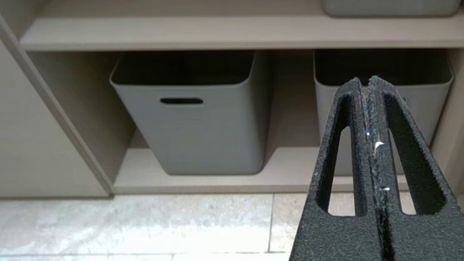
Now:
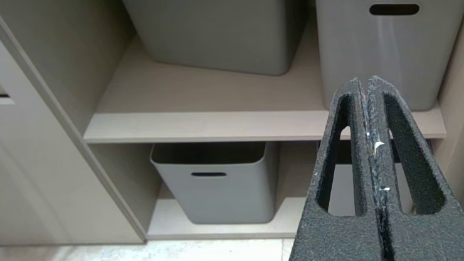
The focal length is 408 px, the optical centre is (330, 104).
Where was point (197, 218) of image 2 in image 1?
[170, 164]
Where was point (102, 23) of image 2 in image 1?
out of view
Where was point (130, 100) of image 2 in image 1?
[85, 6]
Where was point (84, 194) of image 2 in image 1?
[31, 126]
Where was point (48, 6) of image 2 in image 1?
out of view
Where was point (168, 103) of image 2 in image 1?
[132, 9]
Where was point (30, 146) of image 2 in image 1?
out of view
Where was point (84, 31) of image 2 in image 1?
out of view
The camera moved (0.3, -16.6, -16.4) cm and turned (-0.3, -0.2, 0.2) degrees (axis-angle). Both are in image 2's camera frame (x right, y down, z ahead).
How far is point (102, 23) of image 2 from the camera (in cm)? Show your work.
In image 1: out of view, so can't triangulate
Depth by eye ~ 87.4 cm
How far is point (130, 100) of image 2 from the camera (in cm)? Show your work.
In image 1: (85, 6)
Lens distortion: small
With the camera's turn undone = (85, 6) rotated by (0.3, 0.2, -0.2) degrees = (86, 5)
Parallax in y = 5 - 100 = -95 px
Pixels from centre = 5 - 104 = -99 px
Depth = (focal length * move down - pixels from centre * move ahead) / parallax = (408 * (-16.6) - (-99) * (-16.4)) / (-95) = (-6772.8 - 1623.6) / (-95) = -8396.4 / (-95) = 88.4 cm
